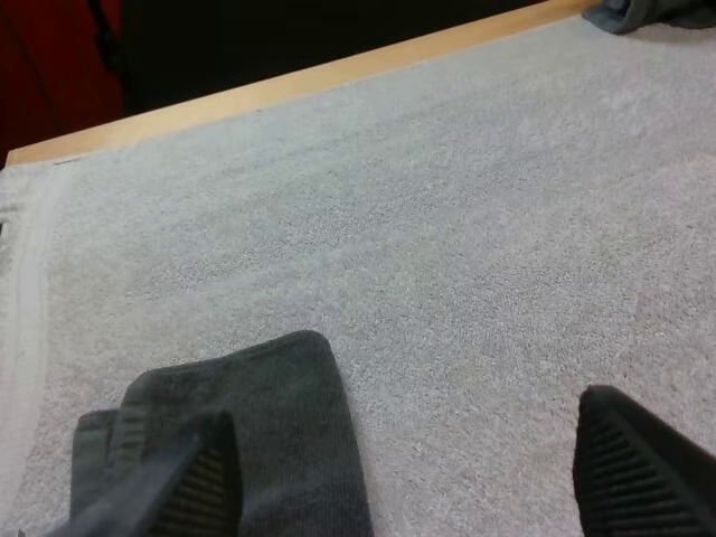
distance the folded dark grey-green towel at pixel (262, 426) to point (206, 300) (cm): 13
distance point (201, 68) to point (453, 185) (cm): 52
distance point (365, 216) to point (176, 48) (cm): 54
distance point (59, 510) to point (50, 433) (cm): 5
